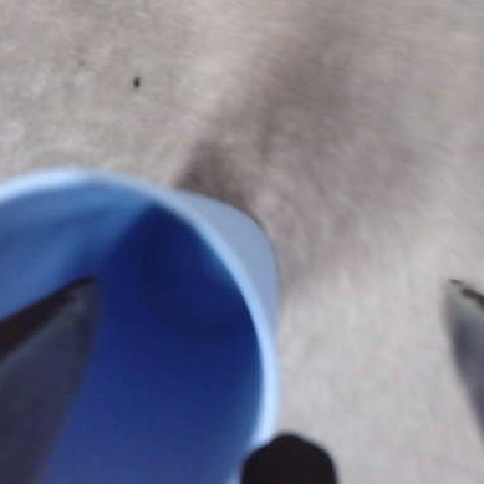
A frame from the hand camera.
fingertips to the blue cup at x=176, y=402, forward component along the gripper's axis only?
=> 0.026 meters
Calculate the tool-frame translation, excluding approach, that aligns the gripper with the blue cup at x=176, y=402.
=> 0.033 meters to the left and 0.057 meters down
